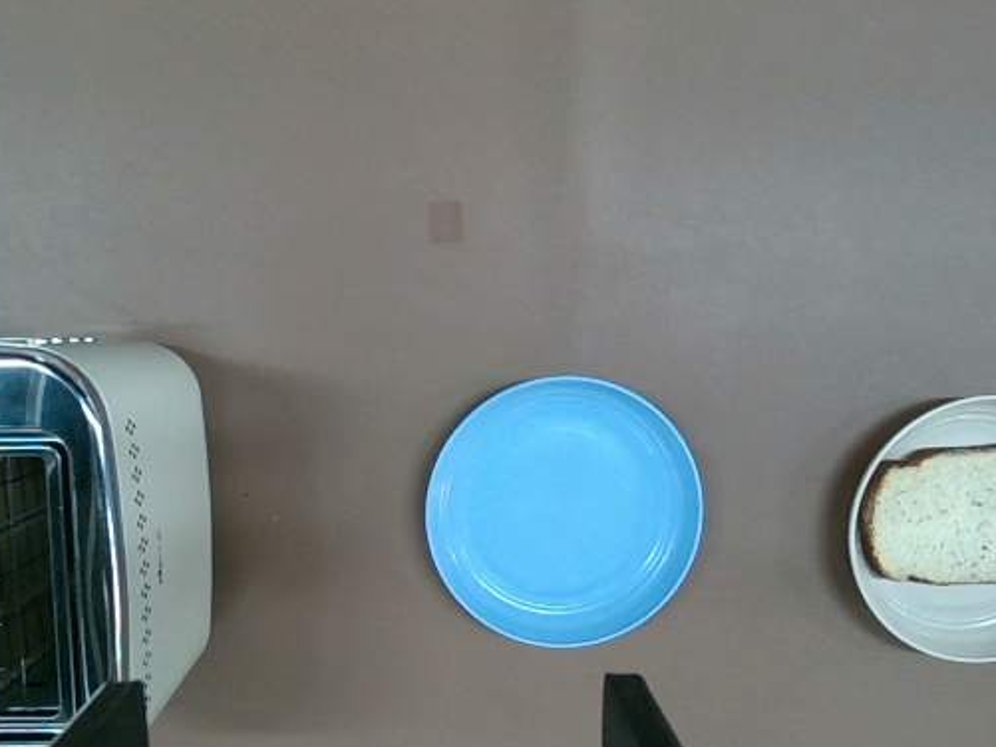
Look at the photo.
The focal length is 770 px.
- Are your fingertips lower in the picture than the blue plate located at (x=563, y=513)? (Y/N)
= Y.
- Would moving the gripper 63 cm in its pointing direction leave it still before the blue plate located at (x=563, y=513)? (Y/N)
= N.
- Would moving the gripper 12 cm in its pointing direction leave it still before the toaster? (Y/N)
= Y.
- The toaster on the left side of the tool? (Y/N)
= Y.
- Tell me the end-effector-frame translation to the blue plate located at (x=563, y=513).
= Right: 10.7 cm, down: 5.3 cm, forward: 39.8 cm.
